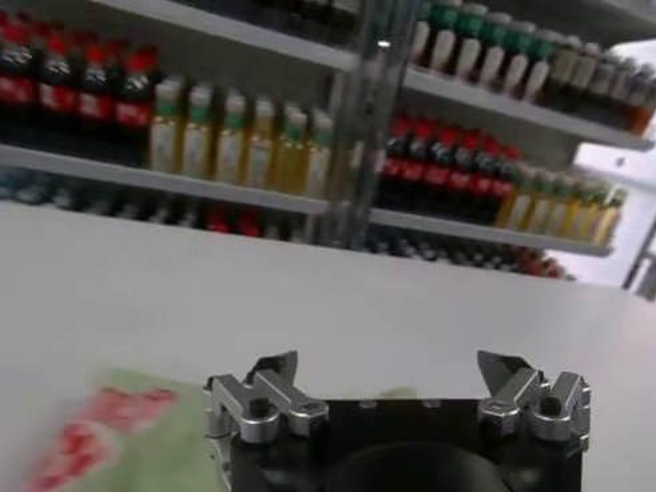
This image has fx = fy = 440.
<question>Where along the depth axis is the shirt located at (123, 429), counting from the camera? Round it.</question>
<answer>28 cm</answer>
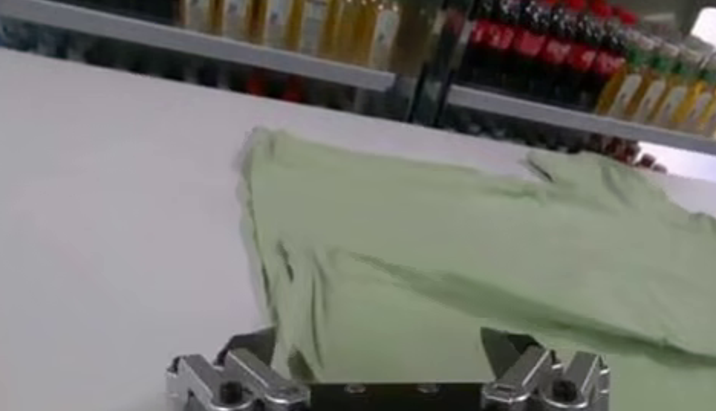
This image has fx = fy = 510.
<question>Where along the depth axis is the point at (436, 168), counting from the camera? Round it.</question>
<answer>50 cm</answer>
